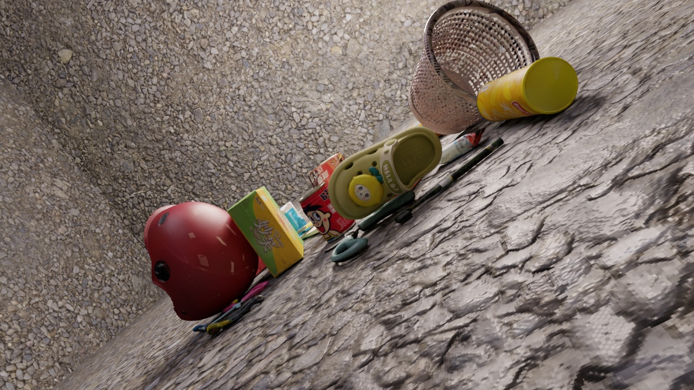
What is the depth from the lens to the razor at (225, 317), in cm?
80.3
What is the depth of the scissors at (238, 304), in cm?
88.5
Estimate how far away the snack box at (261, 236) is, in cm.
101.6
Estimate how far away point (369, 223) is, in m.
0.728
